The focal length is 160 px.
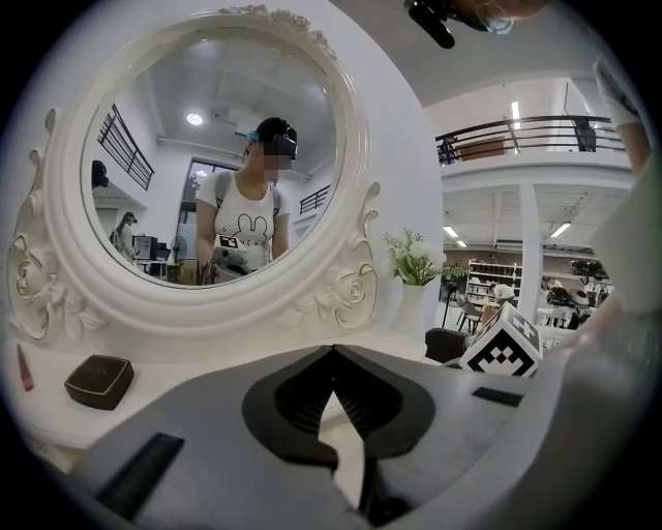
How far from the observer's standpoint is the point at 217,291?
158 mm

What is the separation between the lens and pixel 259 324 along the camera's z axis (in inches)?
7.76

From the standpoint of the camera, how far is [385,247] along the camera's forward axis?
36.5 centimetres

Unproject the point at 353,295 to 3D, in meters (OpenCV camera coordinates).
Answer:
(0.037, 0.055, 0.271)

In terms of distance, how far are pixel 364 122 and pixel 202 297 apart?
0.448 metres

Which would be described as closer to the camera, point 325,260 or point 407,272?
point 325,260

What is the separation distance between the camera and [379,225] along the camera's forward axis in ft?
1.145

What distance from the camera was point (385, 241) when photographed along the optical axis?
0.367m

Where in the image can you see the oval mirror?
[208,156]

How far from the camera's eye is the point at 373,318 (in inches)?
14.16

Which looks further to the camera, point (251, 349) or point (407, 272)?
point (407, 272)

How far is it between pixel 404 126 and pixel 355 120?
37.6 cm

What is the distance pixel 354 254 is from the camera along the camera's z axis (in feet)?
0.959

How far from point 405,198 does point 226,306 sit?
52.5cm

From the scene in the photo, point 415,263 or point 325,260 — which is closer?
point 325,260

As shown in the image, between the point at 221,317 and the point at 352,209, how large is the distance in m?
0.260

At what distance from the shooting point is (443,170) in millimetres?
2235

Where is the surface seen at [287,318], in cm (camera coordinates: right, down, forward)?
(-6.7, 8.0, 22.2)
